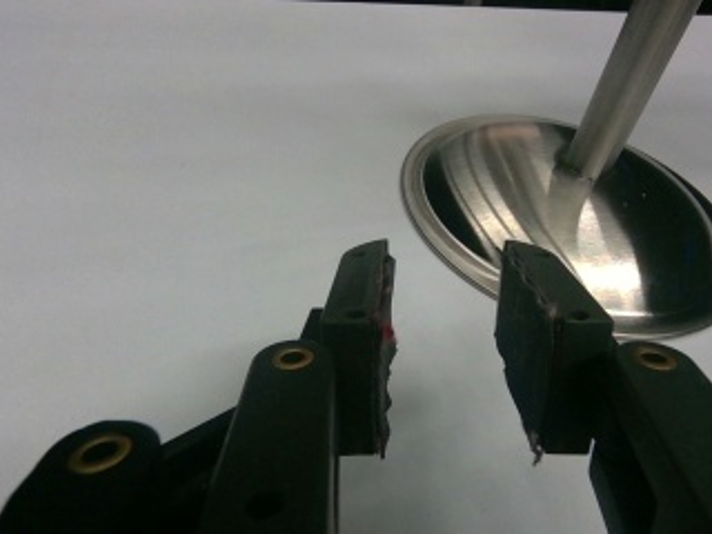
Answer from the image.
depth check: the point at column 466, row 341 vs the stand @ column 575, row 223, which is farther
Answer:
The stand @ column 575, row 223
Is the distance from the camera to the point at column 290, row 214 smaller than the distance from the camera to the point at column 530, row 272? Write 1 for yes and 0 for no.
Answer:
0
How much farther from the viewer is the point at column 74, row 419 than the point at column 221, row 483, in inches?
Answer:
Roughly 2.8 inches
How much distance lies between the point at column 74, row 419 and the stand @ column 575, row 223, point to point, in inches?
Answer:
Roughly 7.0 inches
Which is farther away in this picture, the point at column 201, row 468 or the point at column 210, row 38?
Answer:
The point at column 210, row 38
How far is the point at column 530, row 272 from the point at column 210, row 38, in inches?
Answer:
Roughly 10.7 inches
